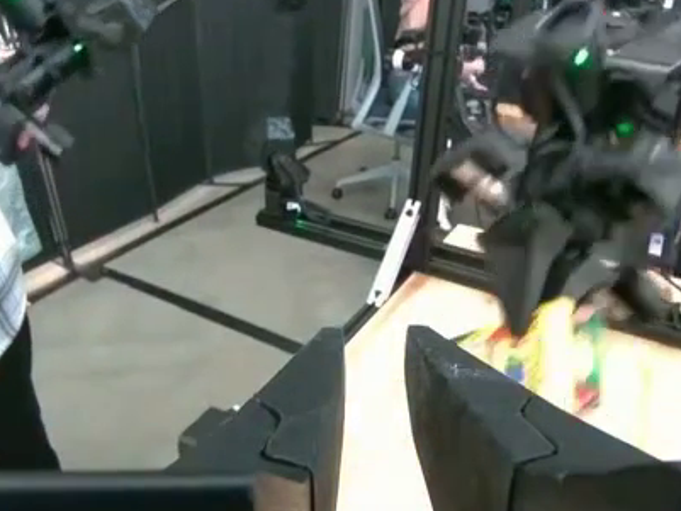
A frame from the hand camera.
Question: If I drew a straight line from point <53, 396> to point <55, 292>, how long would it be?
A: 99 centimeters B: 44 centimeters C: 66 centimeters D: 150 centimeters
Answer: C

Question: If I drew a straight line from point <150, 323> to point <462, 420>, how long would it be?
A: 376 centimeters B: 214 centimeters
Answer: B

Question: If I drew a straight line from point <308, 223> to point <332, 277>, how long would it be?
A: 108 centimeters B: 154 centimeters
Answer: B

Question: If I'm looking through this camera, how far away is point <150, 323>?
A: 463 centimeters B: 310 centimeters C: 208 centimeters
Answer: C

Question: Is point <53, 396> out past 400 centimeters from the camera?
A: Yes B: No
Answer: B

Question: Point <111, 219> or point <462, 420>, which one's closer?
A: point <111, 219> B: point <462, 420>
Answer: B

